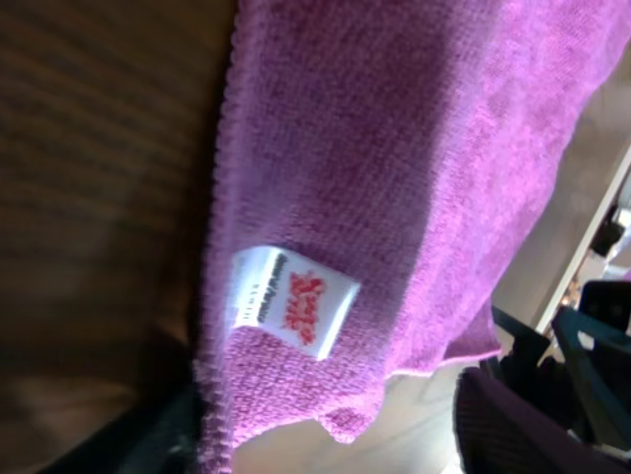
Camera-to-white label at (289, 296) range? 3.9 inches.
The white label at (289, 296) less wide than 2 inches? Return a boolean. True
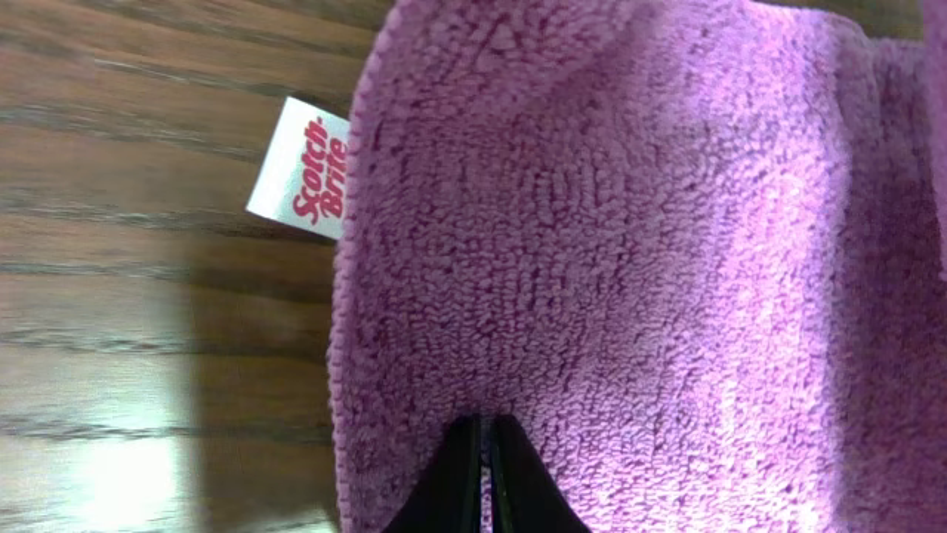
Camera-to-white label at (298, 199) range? 3.2 inches.
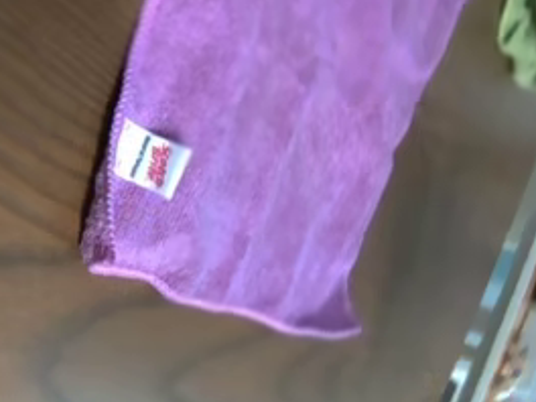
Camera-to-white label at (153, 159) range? 10.2 inches.
